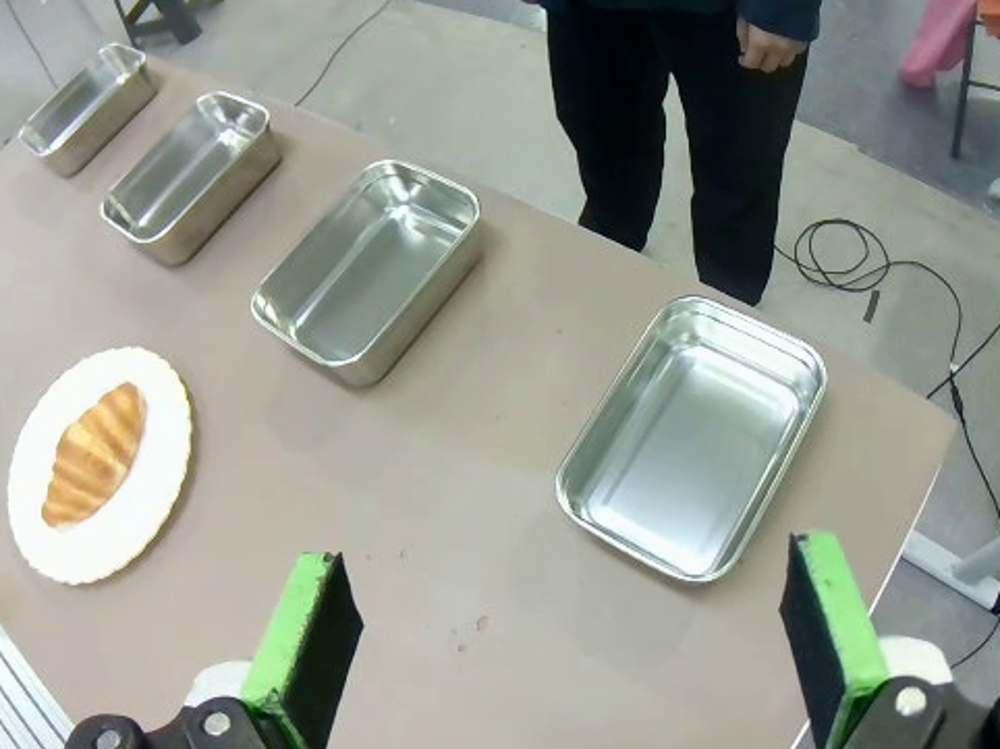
Question: If a grasp were aimed at the exact centre of this view, on which side of the gripper would the bread at 96,449 be, right or left?
Answer: left

Question: In normalised coordinates running from -1 at the right edge to +1 at the left edge, is the bread at 96,449's horizontal coordinate negative or positive?
Answer: positive

